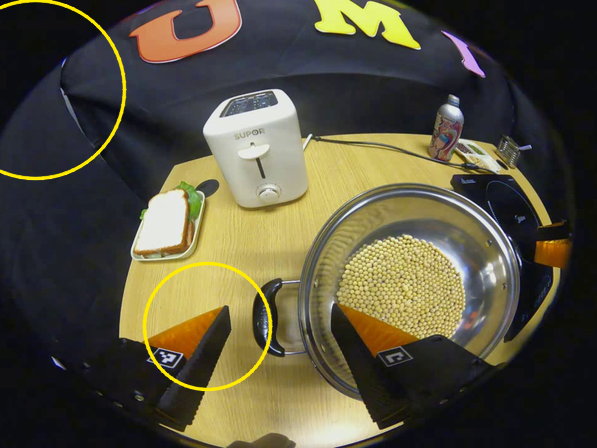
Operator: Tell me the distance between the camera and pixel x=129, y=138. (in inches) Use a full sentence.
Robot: The distance from the camera to pixel x=129, y=138 is 13.8 inches.
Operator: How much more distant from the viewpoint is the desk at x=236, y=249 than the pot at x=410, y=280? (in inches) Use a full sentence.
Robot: The desk at x=236, y=249 is more remote from the camera than the pot at x=410, y=280 by 2.1 inches.
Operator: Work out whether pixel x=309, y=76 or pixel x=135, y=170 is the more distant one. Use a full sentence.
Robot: Of pixel x=309, y=76 and pixel x=135, y=170, the one with the larger depth is pixel x=135, y=170.
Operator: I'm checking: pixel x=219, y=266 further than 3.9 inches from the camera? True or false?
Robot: True.
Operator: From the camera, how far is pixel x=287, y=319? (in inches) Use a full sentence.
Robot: As far as I can tell, pixel x=287, y=319 is 7.7 inches from the camera.
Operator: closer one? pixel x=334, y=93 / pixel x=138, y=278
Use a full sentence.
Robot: Pixel x=334, y=93 and pixel x=138, y=278 differ in depth, and the closer of them is pixel x=138, y=278.
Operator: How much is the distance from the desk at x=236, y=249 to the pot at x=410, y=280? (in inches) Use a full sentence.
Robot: The straight-line distance between the desk at x=236, y=249 and the pot at x=410, y=280 is 9.1 inches.
